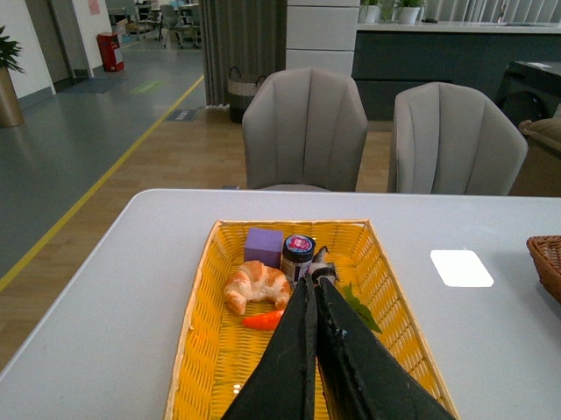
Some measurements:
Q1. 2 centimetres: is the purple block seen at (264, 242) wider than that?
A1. yes

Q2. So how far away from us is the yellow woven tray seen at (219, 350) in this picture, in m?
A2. 0.448 metres

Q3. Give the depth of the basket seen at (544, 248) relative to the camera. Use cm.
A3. 59.0 centimetres

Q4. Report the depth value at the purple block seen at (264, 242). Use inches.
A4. 21.6 inches

